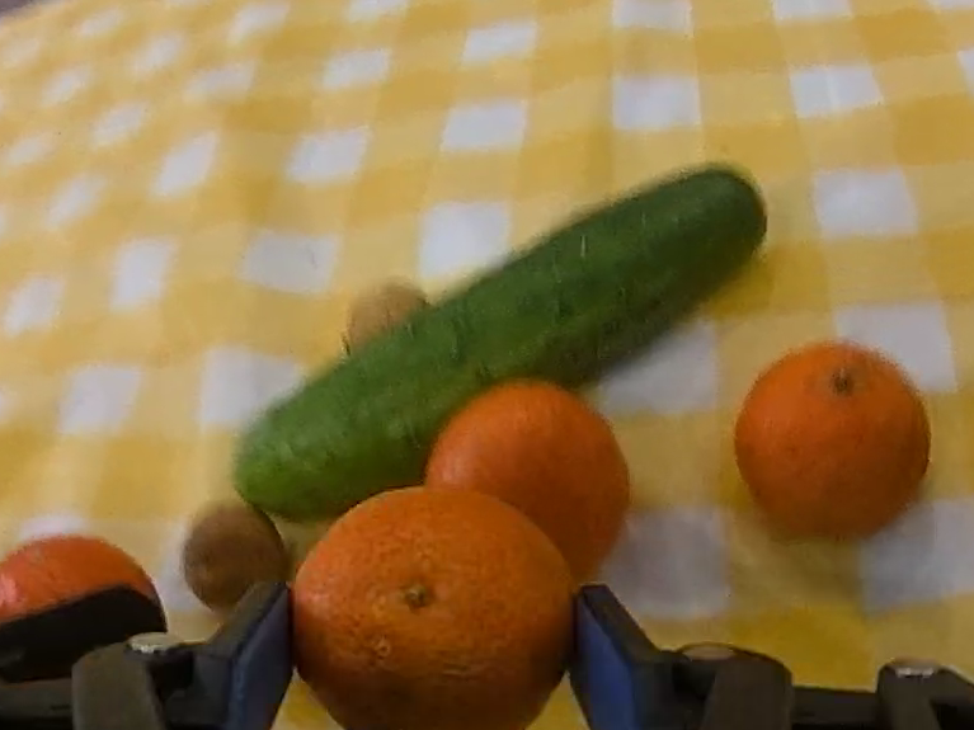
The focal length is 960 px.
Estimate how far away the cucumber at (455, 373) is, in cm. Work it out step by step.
Actual size: about 15.7 cm
Endpoints: (244, 497), (760, 197)
Apparent size = sqrt((760 - 244)^2 + (497 - 197)^2) = 597 px
Distance from the camera = focal length * actual size / apparent size = 960 * 15.7 / 597 = 25.2 cm
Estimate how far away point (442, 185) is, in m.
0.316
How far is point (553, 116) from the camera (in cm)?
31.9
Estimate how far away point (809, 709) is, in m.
0.088
